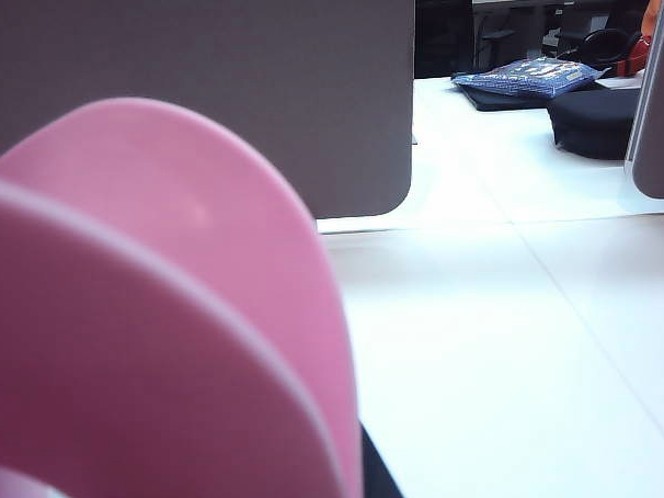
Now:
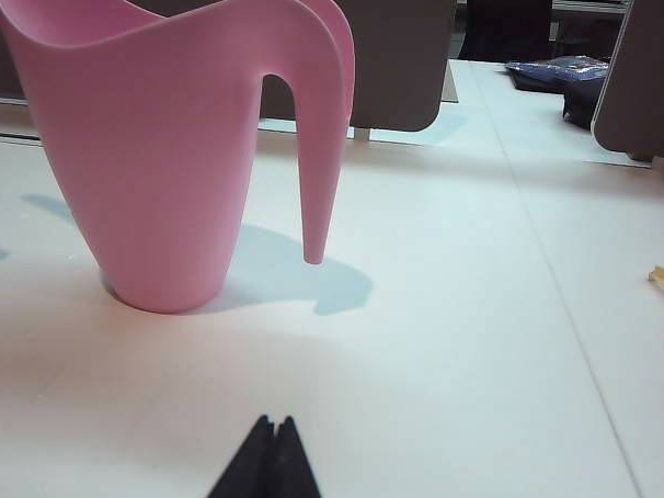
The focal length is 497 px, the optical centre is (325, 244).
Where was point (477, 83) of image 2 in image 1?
[429, 110]
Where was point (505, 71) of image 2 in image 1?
[455, 88]
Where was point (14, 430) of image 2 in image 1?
out of view
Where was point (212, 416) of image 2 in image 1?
out of view
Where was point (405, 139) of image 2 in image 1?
[371, 225]
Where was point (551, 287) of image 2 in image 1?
out of view
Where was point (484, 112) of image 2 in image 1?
[456, 153]
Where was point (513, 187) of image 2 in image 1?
[556, 293]
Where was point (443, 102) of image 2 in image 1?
hidden
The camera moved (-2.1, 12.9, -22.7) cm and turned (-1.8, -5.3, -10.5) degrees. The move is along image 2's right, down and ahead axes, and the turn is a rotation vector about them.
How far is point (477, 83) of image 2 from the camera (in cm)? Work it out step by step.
Match in image 1: (429, 110)
Lens distortion: small
With the camera's turn undone = (429, 110) rotated by (1.8, 5.3, 10.5) degrees = (504, 116)
Disparity in y = 116 - 83 = 33 px
Pixels from centre = 116 - 244 = -128 px
Depth = (focal length · move down - pixels from centre · move ahead) / disparity = (497 · 12.9 - (-128) · (-22.7)) / 33 = (6411.3 - 2905.6) / 33 = 3505.7 / 33 = 106.2 cm
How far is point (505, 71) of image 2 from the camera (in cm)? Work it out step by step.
Match in image 1: (455, 88)
Lens distortion: small
With the camera's turn undone = (455, 88) rotated by (1.8, 5.3, 10.5) degrees = (536, 97)
Disparity in x = 536 - 505 = 31 px
Pixels from centre = 536 - 325 = 211 px
Depth = (focal length · move right - pixels from centre · move ahead) / disparity = (497 · (-2.1) - 211 · (-22.7)) / 31 = (-1043.7 - (-4789.7)) / 31 = 3746 / 31 = 120.8 cm
